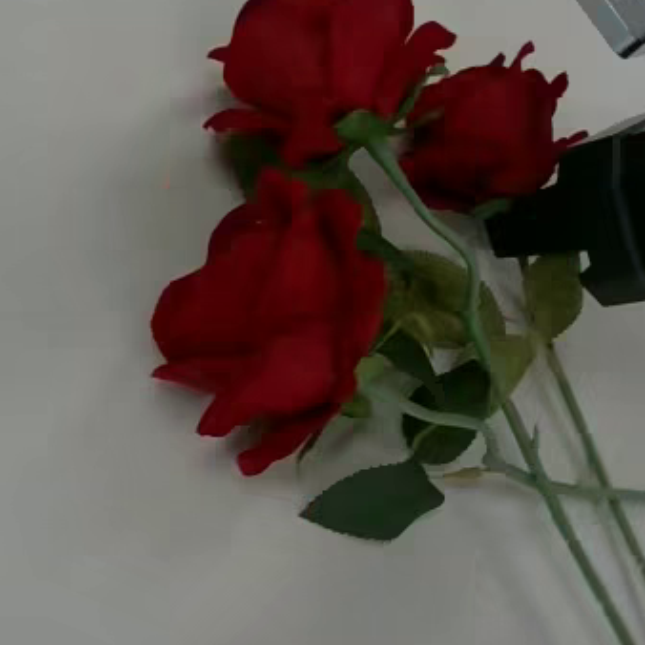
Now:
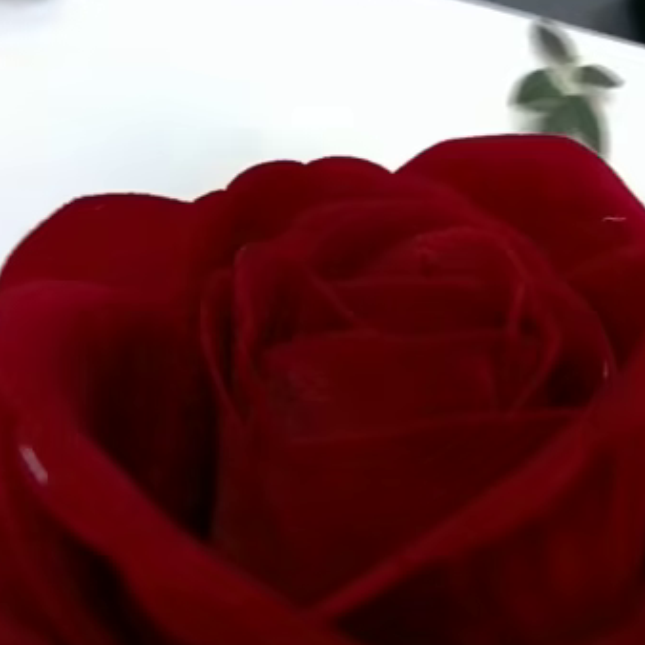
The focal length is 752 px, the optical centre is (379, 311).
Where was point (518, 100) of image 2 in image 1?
out of view
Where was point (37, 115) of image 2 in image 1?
out of view
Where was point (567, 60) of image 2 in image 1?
out of view
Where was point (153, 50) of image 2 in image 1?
out of view
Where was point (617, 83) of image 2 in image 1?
out of view
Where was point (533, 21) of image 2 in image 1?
out of view
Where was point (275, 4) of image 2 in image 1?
out of view
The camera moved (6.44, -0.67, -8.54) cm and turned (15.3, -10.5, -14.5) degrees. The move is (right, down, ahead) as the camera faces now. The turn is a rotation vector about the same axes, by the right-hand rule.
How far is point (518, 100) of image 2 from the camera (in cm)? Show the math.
In image 1: out of view, so can't triangulate
Depth ~ 57.9 cm
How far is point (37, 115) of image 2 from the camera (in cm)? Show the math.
In image 1: out of view, so can't triangulate
Depth ~ 37.4 cm
